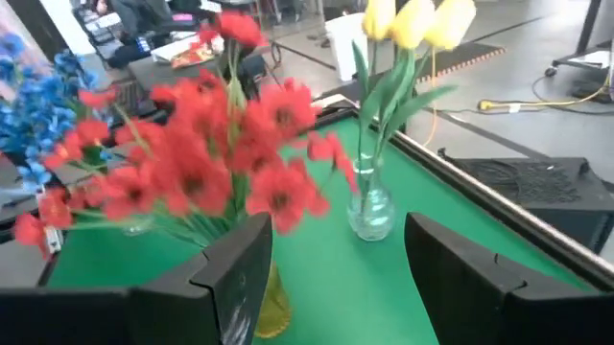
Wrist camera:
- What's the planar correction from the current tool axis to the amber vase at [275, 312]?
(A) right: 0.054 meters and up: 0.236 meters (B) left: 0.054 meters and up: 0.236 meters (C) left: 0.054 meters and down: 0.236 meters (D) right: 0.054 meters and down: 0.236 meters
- C
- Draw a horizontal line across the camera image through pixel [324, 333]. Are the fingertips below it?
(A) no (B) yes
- A
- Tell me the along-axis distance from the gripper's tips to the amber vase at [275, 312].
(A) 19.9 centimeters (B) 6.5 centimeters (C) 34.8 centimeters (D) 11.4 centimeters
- A
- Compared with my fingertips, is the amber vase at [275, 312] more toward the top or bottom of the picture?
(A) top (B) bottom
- B
